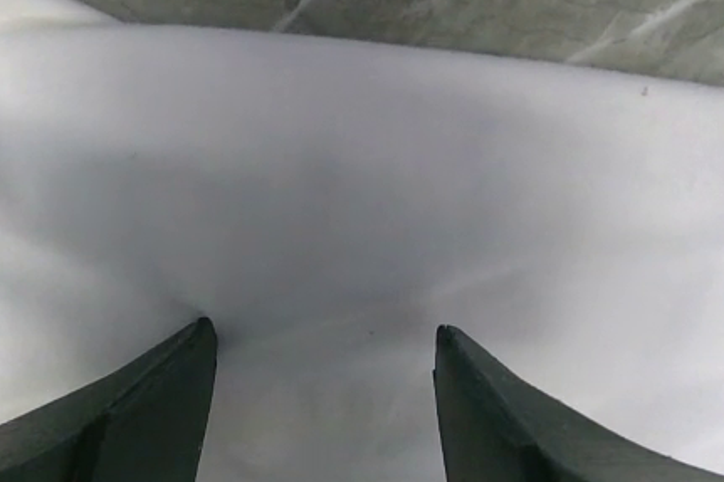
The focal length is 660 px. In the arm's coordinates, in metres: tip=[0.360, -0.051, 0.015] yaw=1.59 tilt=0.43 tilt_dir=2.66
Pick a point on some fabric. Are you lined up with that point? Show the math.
Fabric: at (52, 183)
Where the gripper would land: (315, 320)
Gap right in the picture: about -0.051 m
Gap up in the picture: about 0.039 m
Picture right, in the arm's axes = (cos(yaw), sin(yaw)) = (cos(1.59), sin(1.59)) = (-0.019, 1.000)
Picture up, in the arm's axes = (-sin(yaw), cos(yaw)) = (-1.000, -0.019)
Move = gap right * picture right + gap up * picture up = -0.051 * (-0.019, 1.000) + 0.039 * (-1.000, -0.019) = (-0.038, -0.052) m
Goal = tip + move = (0.360, -0.051) + (-0.038, -0.052) = (0.322, -0.103) m
Distance to move = sqrt((-0.038)^2 + (-0.052)^2) = 0.064 m
Lined up (within 0.02 m)? 0.064 >= 0.02, so no
